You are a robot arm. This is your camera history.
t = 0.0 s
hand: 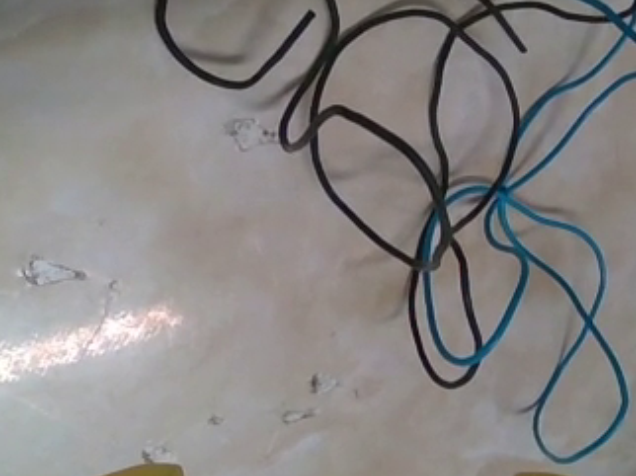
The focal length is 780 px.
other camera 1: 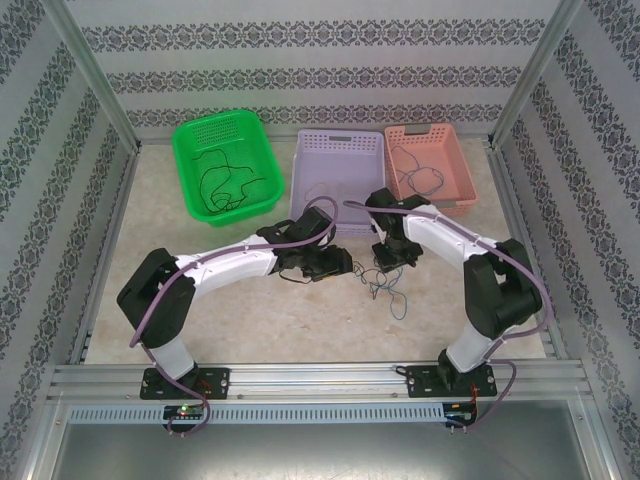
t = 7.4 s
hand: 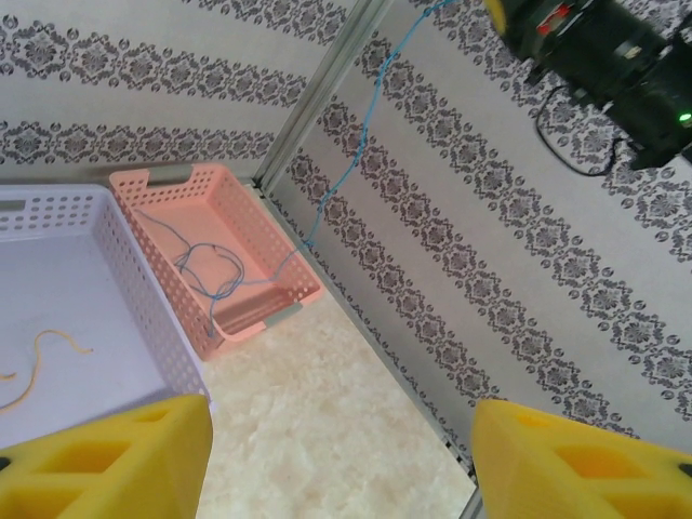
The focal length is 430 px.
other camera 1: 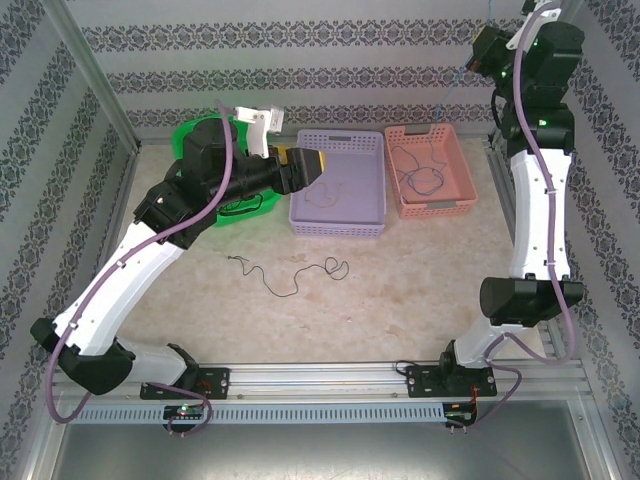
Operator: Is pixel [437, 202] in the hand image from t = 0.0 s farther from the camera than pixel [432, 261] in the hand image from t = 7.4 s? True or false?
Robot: False.
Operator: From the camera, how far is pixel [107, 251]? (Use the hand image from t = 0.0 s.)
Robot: 16cm.
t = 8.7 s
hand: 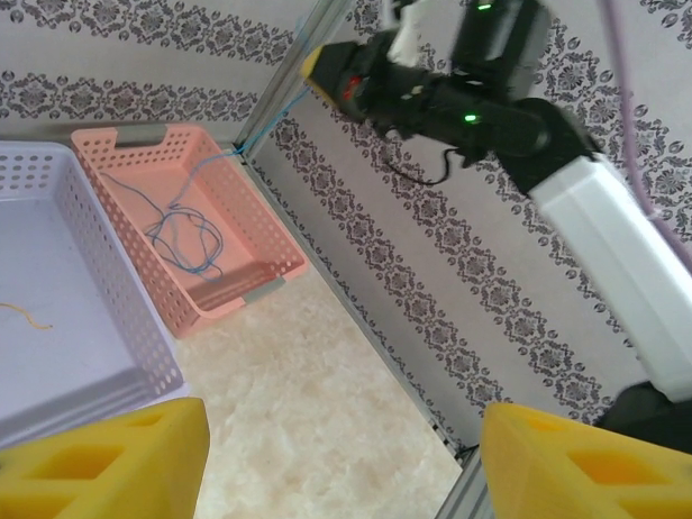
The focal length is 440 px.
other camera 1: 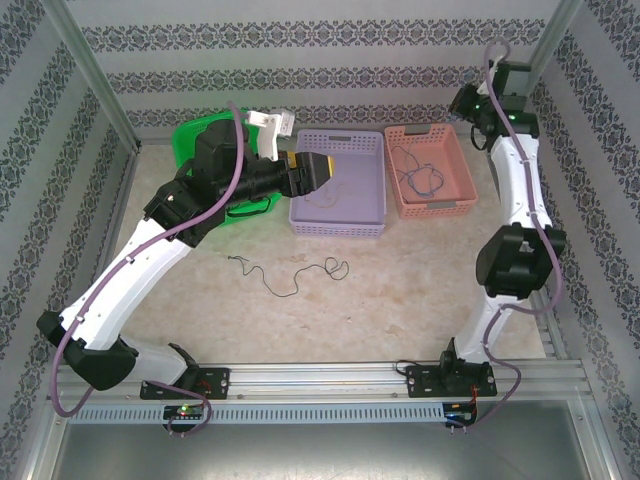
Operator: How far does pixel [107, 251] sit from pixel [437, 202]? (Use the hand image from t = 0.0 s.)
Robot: 9cm.
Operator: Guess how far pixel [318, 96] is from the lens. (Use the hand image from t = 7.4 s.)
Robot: 82cm.
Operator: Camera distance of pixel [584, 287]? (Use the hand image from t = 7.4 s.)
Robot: 62cm.
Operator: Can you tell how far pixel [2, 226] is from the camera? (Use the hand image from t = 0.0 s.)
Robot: 15cm.
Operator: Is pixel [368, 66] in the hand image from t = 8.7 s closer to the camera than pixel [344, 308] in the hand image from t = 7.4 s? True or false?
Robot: True.
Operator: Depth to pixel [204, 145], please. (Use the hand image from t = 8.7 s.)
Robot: 70cm.
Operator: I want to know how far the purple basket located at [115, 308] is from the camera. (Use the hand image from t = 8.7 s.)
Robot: 50cm.
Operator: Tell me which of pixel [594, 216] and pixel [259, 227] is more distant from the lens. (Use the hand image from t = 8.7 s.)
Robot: Pixel [259, 227].
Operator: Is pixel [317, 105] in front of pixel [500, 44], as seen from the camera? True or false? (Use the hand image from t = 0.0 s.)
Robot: True.
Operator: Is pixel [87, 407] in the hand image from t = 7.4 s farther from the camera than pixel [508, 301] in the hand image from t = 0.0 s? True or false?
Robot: True.
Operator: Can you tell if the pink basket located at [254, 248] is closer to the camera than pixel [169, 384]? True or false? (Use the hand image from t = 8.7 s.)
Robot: False.
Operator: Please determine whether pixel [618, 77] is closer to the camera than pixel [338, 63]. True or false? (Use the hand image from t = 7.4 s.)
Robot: True.
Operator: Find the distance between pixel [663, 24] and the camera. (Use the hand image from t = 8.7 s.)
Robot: 51cm.
